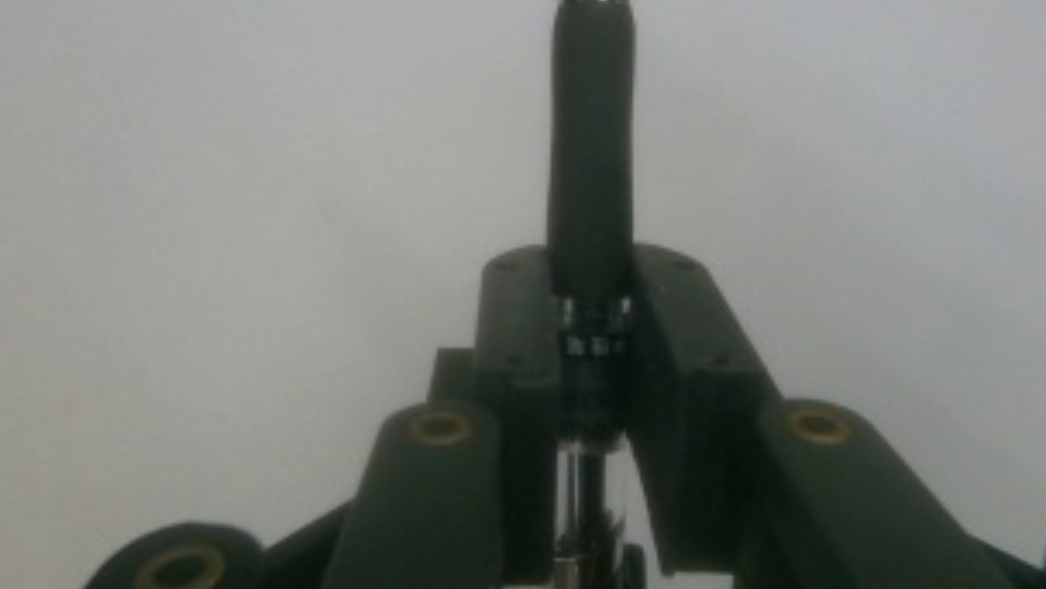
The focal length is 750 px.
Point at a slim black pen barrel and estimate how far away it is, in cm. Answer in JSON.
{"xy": [590, 204], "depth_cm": 9.8}
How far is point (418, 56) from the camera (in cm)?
22.5
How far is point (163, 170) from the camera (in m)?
0.21
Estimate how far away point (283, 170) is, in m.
0.21
